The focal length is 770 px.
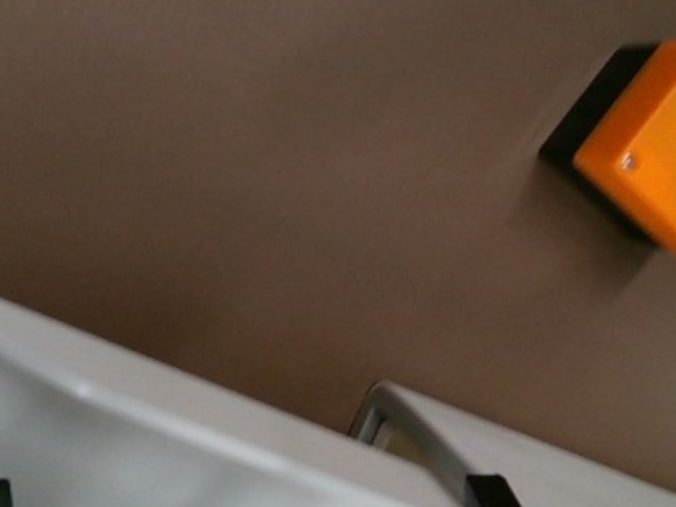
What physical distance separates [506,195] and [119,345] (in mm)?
201

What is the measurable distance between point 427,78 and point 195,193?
0.401ft

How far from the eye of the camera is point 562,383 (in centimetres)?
41.8

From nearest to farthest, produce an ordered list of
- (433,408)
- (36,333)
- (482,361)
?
(36,333) → (433,408) → (482,361)

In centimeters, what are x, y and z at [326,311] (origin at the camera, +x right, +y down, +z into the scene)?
(-0.6, 2.8, 37.5)

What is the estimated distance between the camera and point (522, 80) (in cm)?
37.7

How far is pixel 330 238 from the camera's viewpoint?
36.8cm

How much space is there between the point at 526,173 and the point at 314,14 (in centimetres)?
13.2

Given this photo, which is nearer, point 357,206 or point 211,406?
point 211,406

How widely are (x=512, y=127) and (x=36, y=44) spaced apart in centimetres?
22.5

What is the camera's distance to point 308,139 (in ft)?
1.166

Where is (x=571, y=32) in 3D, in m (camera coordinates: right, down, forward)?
(0.115, -0.109, 0.379)

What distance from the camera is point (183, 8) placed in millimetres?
329

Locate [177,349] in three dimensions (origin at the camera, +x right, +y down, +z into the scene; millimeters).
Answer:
(-76, 45, 359)

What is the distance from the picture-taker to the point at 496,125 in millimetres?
378

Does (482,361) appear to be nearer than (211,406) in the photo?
No

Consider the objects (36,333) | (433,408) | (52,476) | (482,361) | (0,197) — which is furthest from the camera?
(482,361)

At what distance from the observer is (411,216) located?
1.234ft

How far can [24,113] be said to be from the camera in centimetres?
32.0

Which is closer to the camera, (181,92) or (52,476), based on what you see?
(52,476)

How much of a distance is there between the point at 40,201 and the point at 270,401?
14.4cm

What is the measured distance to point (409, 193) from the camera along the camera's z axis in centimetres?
37.3

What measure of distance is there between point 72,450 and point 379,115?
0.198 meters
